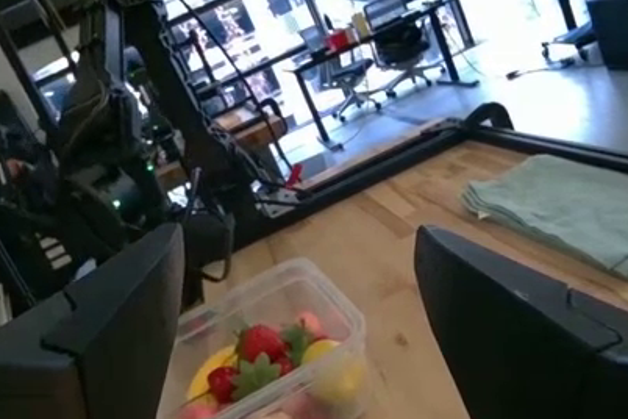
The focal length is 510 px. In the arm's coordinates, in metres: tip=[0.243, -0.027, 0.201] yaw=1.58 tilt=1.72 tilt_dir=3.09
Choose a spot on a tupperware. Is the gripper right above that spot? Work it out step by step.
Tupperware: at (267, 358)
Spot straight below the gripper: below the picture
Gap right in the picture ≈ -0.082 m
Gap up in the picture ≈ 0.244 m
Picture right, in the arm's axes = (cos(yaw), sin(yaw)) = (cos(1.58), sin(1.58)) = (-0.009, 1.000)
Picture up, in the arm's axes = (-sin(yaw), cos(yaw)) = (-1.000, -0.009)
Move = gap right × picture right + gap up × picture up = -0.082 × (-0.009, 1.000) + 0.244 × (-1.000, -0.009) = (-0.243, -0.084) m
New position = tip + move = (0.243, -0.027) + (-0.243, -0.084) = (0.000, -0.111) m
Length of the move = √((-0.243)² + (-0.084)²) = 0.257 m
Lined up (within 0.02 m)? 0.257 ≥ 0.02, so no
